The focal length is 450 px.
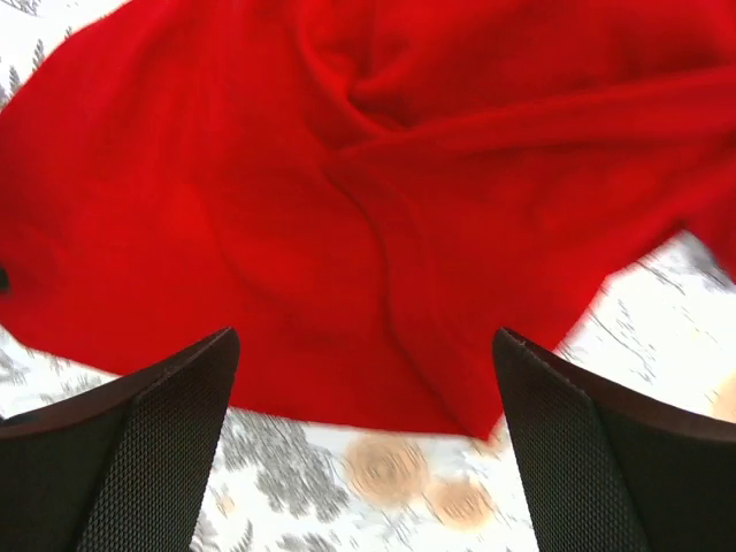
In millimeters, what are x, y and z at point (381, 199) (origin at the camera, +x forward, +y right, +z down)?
(212, 6, -38)

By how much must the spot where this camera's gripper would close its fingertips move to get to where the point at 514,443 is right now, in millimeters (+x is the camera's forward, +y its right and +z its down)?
(-20, 43, 27)

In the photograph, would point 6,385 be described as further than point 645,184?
Yes

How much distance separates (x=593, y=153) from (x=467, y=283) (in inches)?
3.09

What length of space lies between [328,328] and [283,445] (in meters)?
0.07

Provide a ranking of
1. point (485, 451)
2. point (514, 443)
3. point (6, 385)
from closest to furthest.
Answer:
1. point (514, 443)
2. point (485, 451)
3. point (6, 385)

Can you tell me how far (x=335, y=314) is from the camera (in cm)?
22.3

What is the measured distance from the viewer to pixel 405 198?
21.0 cm

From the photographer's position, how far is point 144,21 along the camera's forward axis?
0.21 m

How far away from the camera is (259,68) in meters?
0.21

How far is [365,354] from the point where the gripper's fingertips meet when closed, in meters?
0.08

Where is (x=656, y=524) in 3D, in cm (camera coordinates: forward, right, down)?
(6.6, 4.3, 3.6)

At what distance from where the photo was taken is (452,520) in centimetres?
22.9

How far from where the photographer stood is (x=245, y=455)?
0.796ft

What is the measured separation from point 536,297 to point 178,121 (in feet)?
0.63

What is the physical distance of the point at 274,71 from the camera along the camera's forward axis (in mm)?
210

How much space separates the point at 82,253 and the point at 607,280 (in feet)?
0.86

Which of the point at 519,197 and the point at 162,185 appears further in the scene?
the point at 162,185

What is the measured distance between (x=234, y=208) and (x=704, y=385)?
234 mm

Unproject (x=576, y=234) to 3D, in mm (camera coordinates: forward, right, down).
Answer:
(201, 93, -21)

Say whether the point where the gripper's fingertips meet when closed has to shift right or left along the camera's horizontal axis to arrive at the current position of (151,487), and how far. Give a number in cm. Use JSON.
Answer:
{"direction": "left", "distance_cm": 4.3}

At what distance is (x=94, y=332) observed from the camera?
0.797ft

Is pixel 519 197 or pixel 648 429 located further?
pixel 519 197

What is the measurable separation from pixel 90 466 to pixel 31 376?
239 millimetres

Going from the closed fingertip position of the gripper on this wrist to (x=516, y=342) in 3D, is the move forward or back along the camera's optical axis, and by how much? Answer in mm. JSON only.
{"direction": "back", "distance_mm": 18}

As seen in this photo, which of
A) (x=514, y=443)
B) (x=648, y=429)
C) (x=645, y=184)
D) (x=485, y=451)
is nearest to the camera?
(x=648, y=429)

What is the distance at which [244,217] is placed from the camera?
22.3 cm
